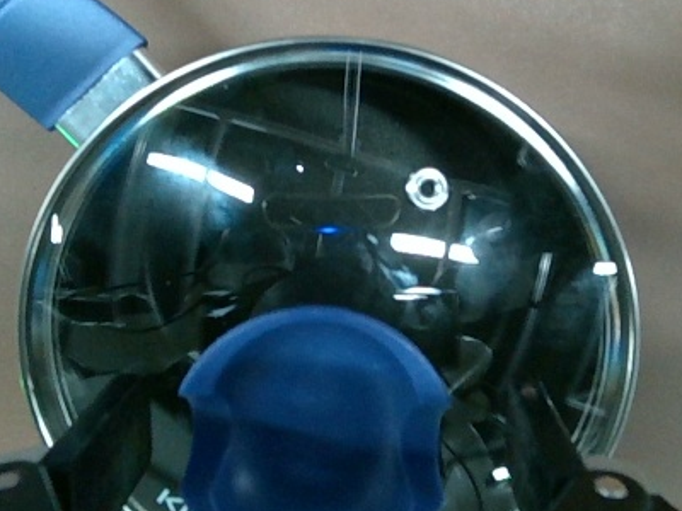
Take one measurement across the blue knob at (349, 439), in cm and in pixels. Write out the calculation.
True size ≈ 5.0 cm
Opposite edges: (193, 439), (440, 439)
Size in the image = 440 - 193 = 247 px
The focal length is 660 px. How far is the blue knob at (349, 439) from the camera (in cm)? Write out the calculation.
Distance from the camera = focal length × true size / size in the image = 660 × 5.0 / 247 = 13.4 cm
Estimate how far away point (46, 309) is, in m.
0.179
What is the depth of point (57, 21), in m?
0.171
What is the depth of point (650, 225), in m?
0.266
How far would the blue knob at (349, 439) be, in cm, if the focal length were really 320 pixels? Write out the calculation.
Distance from the camera = focal length × true size / size in the image = 320 × 5.0 / 247 = 6.5 cm
